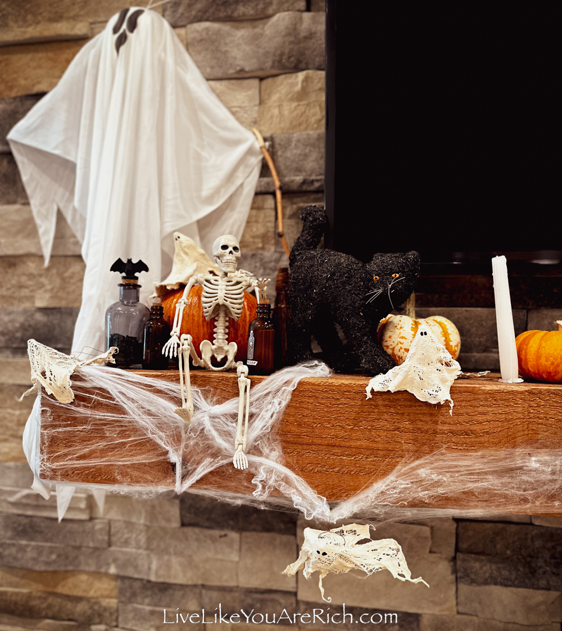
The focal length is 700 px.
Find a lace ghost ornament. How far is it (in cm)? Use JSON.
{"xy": [349, 554], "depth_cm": 91.3}
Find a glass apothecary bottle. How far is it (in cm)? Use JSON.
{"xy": [127, 316], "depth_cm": 106.9}
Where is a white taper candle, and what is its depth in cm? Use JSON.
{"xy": [504, 321], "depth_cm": 99.2}
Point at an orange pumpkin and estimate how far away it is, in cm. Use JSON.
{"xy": [207, 327], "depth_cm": 104.1}
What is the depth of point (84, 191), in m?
1.289
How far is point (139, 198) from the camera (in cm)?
121.3
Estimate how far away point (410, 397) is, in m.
0.950
